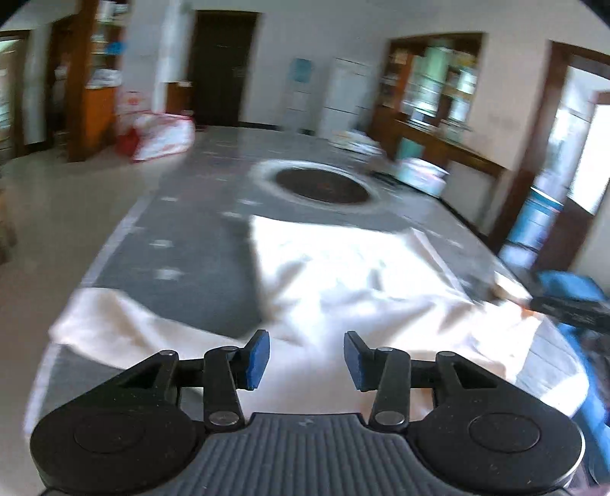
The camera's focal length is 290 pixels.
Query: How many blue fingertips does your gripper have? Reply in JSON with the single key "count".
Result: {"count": 2}
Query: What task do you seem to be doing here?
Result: You seem to be handling a white cloth on a table, perhaps to spread it out or fold it.
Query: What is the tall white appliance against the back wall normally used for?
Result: Keeping food cold
Query: What's the as-the-crow-flies distance from the point at 499,223 to the apparently star-patterned grey table at pixel 198,267? In meters, please. Answer in JSON.
Result: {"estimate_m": 2.40}
